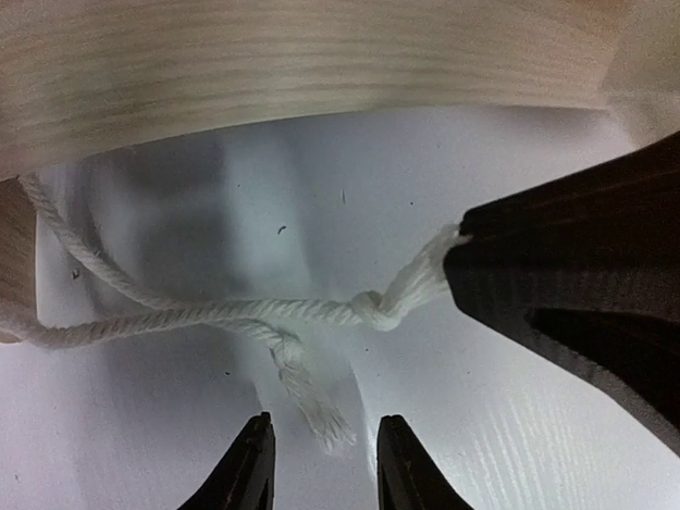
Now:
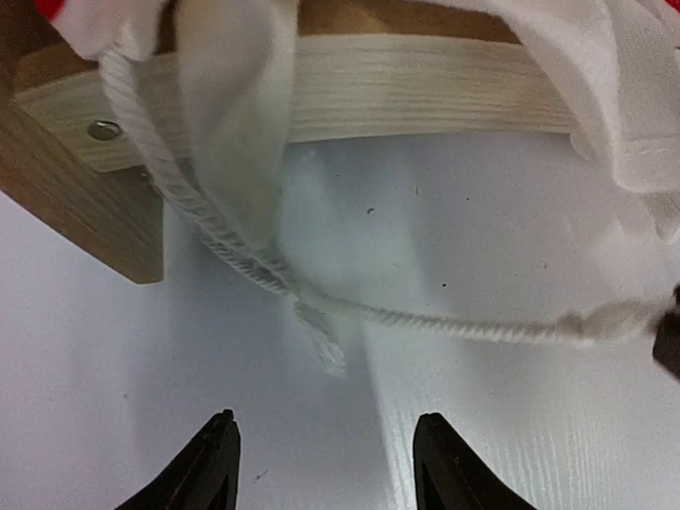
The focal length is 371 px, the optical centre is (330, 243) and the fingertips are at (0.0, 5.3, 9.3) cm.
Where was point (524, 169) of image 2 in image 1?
[481, 157]
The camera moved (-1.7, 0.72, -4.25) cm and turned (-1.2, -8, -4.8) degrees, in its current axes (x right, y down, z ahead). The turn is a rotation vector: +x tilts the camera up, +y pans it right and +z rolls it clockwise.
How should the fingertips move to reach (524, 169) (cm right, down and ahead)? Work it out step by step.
Match in image 1: (481, 157)
Lens distortion: too large to triangulate
Depth by eye ≈ 18.6 cm
Right of the camera ≈ 10.9 cm
Down from the camera ≈ -4.2 cm
From the fingertips = (right, down, depth) - fingertips = (10.9, -4.2, 18.6) - (0.0, 5.3, 9.3) = (10.9, -9.5, 9.3) cm
Would closing now pinch that exact spot? no
